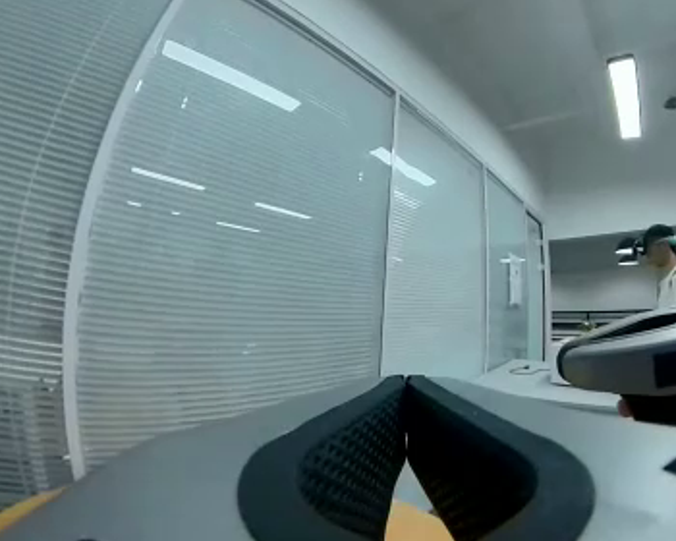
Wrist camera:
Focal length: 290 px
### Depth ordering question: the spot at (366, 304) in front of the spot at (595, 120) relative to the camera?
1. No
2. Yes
2. Yes

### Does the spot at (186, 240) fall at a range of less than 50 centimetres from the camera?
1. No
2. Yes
1. No

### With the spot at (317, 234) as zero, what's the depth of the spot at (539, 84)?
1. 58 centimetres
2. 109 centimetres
2. 109 centimetres

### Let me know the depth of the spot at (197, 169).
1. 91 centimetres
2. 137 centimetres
1. 91 centimetres

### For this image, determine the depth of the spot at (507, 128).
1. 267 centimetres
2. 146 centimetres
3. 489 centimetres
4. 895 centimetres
1. 267 centimetres

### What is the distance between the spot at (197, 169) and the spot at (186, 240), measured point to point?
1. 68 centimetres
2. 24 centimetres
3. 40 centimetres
2. 24 centimetres

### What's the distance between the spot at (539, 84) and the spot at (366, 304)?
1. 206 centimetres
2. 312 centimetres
2. 312 centimetres

